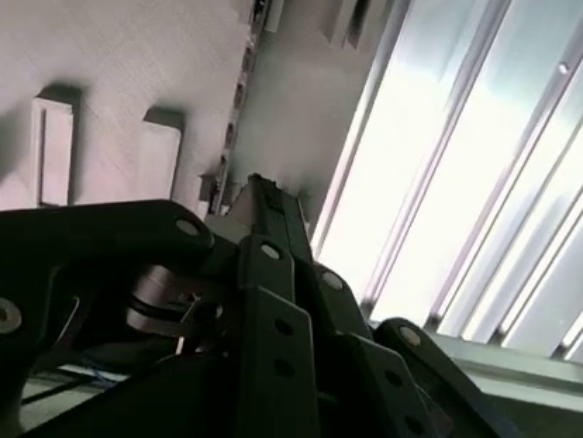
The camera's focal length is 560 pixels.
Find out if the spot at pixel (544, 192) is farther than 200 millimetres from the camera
yes
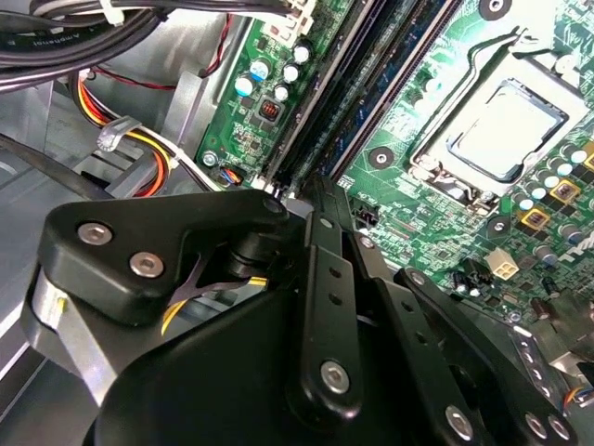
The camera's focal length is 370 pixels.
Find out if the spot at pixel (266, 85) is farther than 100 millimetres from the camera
yes
